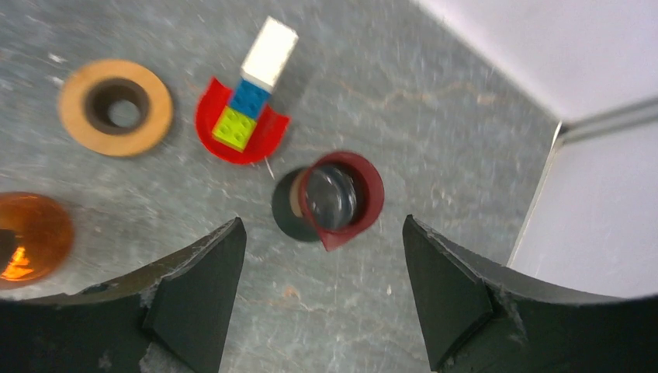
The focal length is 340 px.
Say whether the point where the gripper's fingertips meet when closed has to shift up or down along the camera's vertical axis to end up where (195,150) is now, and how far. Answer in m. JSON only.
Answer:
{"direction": "up", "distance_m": 0.058}

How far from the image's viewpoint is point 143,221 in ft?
1.152

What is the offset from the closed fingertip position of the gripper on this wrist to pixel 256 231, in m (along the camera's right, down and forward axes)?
(-0.079, 0.034, 0.233)

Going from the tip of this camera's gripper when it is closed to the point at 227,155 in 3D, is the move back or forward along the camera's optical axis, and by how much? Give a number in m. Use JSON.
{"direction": "forward", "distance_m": 0.210}

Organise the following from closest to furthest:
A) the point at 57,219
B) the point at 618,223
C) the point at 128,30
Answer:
the point at 57,219, the point at 128,30, the point at 618,223

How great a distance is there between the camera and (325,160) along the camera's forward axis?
0.293m

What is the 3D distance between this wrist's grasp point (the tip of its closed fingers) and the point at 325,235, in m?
0.133

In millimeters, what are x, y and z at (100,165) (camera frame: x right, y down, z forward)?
(-236, -23, 346)

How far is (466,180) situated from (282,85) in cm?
28.5

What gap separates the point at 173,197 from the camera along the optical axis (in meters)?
0.362

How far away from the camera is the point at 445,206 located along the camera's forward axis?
459 mm

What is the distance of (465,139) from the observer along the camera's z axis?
1.581 feet

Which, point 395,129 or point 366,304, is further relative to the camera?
point 395,129

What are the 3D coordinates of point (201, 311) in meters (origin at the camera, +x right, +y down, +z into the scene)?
(-0.037, 0.036, 0.098)

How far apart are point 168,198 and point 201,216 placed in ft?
0.128

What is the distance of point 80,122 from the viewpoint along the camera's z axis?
32.4cm

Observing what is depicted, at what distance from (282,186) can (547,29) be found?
1.350 feet

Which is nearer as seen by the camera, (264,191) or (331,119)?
(264,191)

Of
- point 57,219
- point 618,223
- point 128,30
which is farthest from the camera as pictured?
point 618,223

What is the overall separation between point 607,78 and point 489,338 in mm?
559

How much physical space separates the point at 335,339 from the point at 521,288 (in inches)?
14.15

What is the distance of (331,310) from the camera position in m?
0.397

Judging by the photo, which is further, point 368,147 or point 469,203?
point 469,203

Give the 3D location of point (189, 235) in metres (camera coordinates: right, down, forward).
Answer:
(-0.149, 0.051, 0.362)

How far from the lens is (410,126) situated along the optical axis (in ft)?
1.503

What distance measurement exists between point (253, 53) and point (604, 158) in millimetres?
503

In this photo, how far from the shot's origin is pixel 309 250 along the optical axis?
0.398 meters
